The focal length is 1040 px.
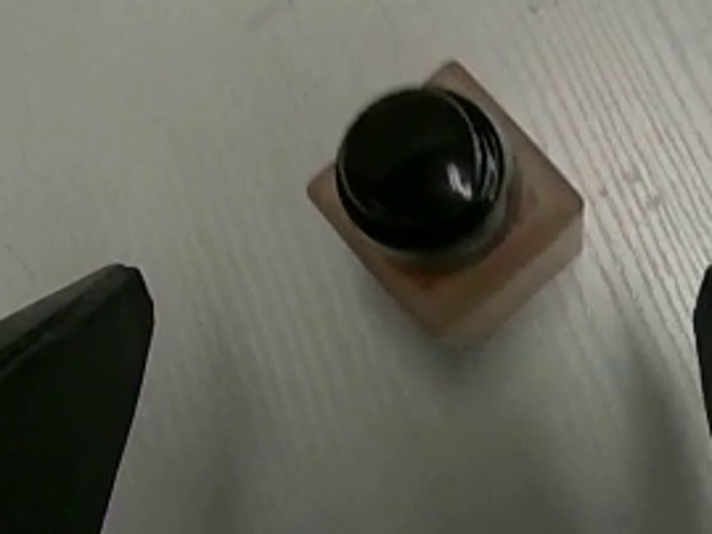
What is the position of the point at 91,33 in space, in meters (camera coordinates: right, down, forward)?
(-0.060, -0.054, 0.240)

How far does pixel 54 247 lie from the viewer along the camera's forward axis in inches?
9.33

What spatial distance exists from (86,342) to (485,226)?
51 millimetres

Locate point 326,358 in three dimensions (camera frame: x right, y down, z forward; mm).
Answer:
(-6, 19, 222)

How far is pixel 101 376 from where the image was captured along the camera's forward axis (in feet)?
0.454

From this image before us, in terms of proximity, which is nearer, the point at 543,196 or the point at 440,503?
the point at 543,196

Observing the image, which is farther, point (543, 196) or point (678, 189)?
point (678, 189)

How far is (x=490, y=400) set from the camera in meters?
0.214

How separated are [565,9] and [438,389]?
85 millimetres

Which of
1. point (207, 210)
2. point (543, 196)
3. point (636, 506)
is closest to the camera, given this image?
point (543, 196)

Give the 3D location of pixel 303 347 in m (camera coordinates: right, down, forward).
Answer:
(-0.011, 0.017, 0.224)

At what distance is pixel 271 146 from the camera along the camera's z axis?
22.8 centimetres

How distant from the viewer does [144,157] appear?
0.234m

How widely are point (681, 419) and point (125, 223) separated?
126mm

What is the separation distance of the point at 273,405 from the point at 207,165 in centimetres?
5.4

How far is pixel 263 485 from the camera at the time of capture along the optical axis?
0.732 feet

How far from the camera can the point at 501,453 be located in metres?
0.213

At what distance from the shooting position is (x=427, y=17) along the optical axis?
0.223m

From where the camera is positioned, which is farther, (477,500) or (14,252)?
(14,252)

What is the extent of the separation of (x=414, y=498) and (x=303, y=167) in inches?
2.89

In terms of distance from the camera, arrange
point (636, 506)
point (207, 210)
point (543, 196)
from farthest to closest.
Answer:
point (207, 210), point (636, 506), point (543, 196)

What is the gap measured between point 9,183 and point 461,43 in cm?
10.6

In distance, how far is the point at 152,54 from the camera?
23.6cm
